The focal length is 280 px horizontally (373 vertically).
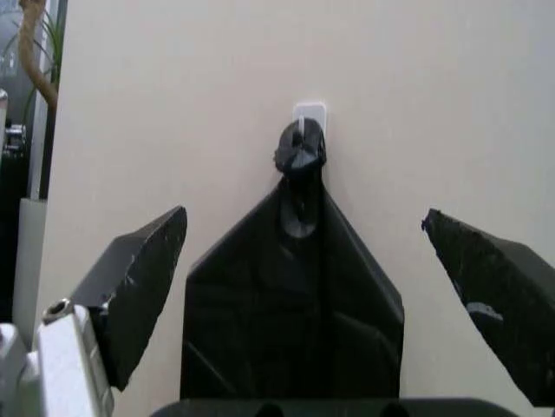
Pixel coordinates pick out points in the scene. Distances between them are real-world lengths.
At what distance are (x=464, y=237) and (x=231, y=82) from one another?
1.409 feet

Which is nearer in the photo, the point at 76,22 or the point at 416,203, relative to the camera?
the point at 416,203

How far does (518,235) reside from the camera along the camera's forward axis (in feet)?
1.00

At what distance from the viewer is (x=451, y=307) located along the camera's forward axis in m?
0.33

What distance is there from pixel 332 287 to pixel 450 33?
27.9 cm

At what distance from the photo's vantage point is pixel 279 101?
0.43m

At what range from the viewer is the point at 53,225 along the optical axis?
0.62m

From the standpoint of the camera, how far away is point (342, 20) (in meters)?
0.40

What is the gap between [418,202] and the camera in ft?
1.14

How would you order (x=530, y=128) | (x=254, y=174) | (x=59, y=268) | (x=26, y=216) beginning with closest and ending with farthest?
(x=530, y=128) < (x=254, y=174) < (x=59, y=268) < (x=26, y=216)

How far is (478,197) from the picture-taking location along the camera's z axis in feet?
1.06

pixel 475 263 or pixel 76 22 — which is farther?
pixel 76 22

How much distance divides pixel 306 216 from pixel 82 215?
0.49 meters

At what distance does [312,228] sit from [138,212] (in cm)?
34.1

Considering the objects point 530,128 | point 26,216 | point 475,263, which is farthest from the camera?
point 26,216

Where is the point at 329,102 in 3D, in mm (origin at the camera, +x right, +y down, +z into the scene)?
(79, -115, 400)

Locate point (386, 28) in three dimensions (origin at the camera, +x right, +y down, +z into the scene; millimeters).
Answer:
(152, -184, 378)

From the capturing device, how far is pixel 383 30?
0.38 m

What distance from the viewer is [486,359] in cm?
30.9

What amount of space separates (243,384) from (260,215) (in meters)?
0.18

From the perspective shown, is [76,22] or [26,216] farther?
[26,216]

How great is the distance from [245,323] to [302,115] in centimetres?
22.9

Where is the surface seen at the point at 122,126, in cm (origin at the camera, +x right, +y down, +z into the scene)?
(-30.3, -12.6, 55.9)
